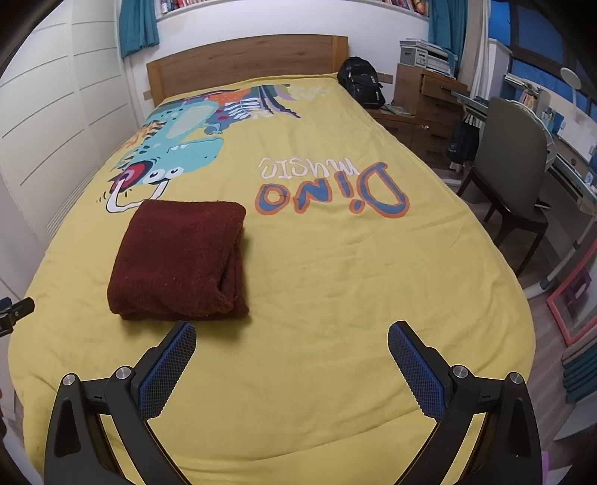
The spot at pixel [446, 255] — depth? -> About 38.5cm
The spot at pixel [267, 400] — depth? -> About 25.2cm
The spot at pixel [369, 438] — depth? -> About 20.7cm
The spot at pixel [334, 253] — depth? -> About 39.6cm
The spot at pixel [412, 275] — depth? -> About 36.1cm
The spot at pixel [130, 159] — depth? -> About 77.0cm
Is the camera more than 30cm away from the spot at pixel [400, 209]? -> Yep
